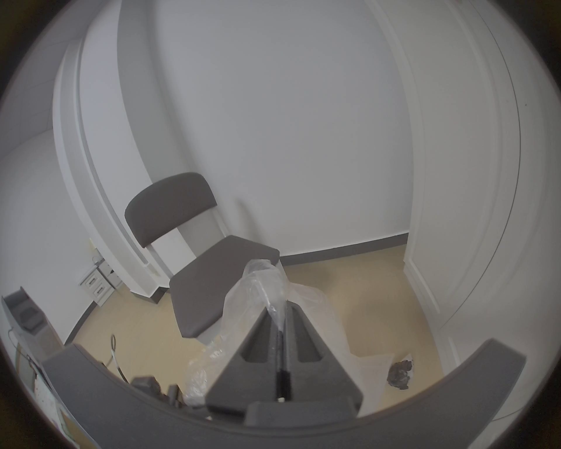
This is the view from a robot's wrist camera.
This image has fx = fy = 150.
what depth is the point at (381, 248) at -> 86.5 centimeters.
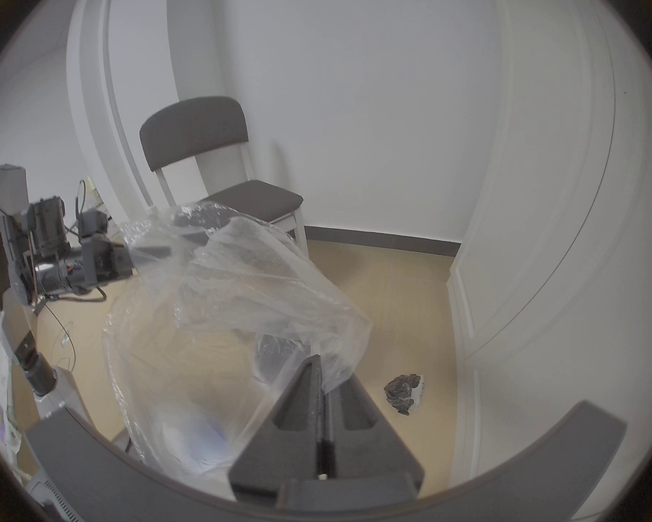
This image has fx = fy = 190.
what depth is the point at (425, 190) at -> 73.8 centimeters.
